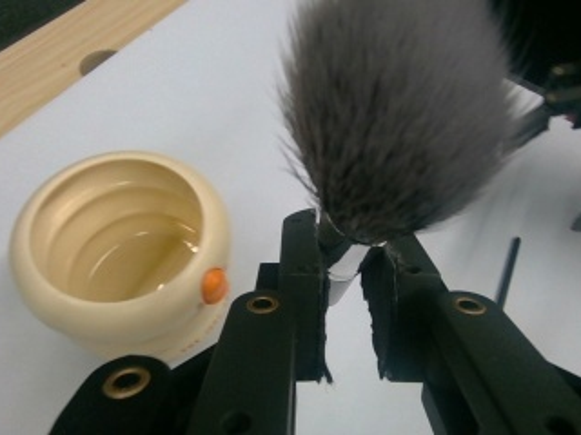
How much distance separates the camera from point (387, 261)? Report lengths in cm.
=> 8.7
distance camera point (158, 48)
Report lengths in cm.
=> 38.6
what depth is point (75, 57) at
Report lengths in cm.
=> 39.3
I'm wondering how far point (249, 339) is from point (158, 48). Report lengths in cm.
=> 39.0
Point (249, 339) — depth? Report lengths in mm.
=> 63
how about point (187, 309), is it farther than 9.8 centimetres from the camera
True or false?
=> True.
